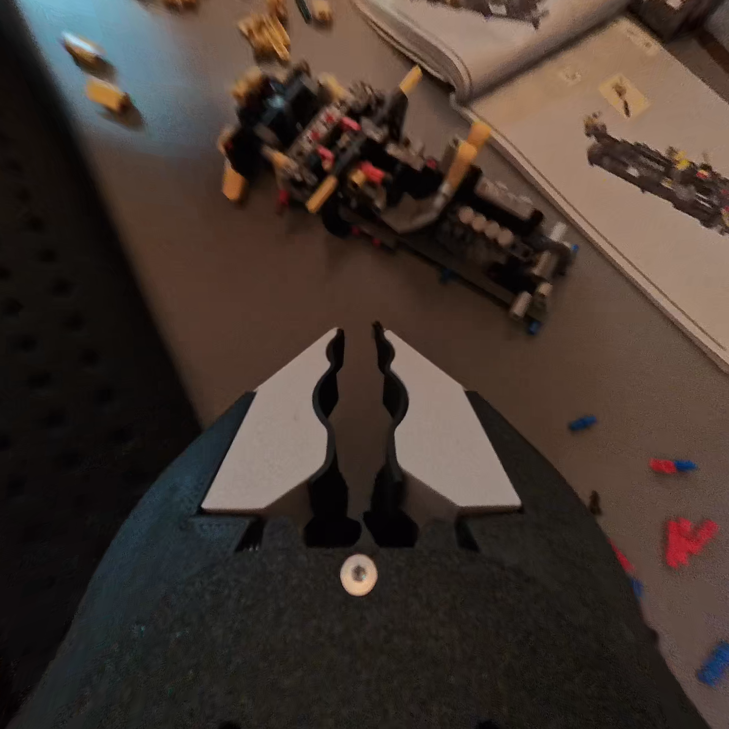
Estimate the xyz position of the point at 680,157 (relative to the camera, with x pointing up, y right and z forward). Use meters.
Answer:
(0.159, 0.243, 0.235)

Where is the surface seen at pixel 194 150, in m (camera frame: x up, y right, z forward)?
(0.147, -0.117, 0.209)

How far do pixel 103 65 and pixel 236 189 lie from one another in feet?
0.493

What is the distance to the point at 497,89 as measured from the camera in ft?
0.773

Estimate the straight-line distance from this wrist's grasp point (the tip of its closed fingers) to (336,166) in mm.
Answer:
94

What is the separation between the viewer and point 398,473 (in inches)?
2.79

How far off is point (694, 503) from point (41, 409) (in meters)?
0.352

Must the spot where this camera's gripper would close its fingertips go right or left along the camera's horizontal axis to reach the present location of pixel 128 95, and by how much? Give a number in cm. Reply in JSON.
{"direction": "left", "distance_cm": 16.1}

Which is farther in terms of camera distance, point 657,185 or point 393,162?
point 657,185

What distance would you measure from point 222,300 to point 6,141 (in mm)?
150

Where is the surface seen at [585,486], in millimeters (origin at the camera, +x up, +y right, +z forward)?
(-70, 127, 176)

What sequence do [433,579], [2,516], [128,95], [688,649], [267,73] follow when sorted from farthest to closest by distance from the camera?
[267,73] → [128,95] → [688,649] → [2,516] → [433,579]

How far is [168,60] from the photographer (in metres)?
0.226

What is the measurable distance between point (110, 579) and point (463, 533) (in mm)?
64

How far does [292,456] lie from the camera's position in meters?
0.074

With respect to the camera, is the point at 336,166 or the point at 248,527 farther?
the point at 336,166

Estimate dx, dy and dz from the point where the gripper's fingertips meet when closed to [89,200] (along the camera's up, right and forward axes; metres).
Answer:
(0.083, -0.163, 0.030)

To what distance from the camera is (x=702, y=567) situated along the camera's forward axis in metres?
0.170

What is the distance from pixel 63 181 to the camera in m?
0.176

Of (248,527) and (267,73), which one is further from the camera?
(267,73)

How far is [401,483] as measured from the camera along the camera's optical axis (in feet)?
0.229

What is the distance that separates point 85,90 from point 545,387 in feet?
1.217

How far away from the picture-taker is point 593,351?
0.196 metres

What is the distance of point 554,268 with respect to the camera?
7.73 inches

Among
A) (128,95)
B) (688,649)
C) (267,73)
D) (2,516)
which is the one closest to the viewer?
(2,516)

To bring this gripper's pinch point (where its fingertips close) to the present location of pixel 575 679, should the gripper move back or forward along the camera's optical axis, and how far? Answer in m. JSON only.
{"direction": "back", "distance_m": 0.113}

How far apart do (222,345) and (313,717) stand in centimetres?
17.1
